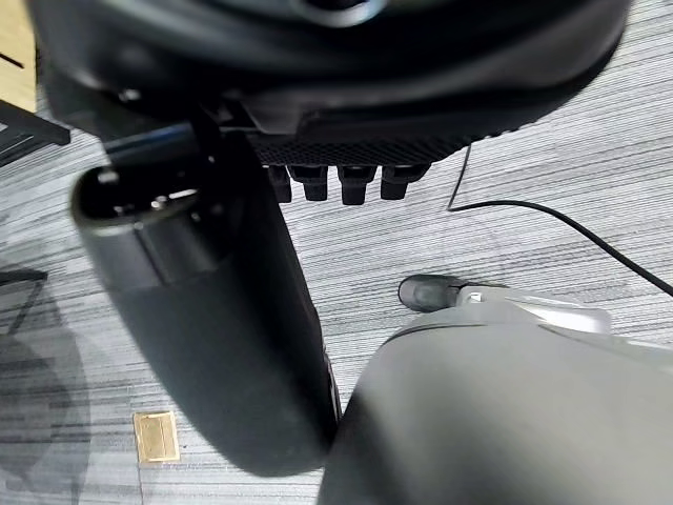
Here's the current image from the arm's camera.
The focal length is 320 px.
Camera-to-surface at x=174, y=453 range? Answer in a sentence.
=> The range from the camera to the surface at x=174, y=453 is 70.8 cm.
Is the surface at x=395, y=207 nearer to the camera than the surface at x=439, y=396, or the other way round? Answer in a sentence.
=> Comparing the surface at x=439, y=396 and the surface at x=395, y=207, the smaller distance from the camera belongs to the surface at x=439, y=396.
Is it more than 110 cm from the camera to the surface at x=664, y=239? Answer yes or no.
=> no
Compute the norm of the vector from the surface at x=664, y=239 to the surface at x=395, y=207. Answer in a sentence.
=> The surface at x=664, y=239 and the surface at x=395, y=207 are 43.9 cm apart.
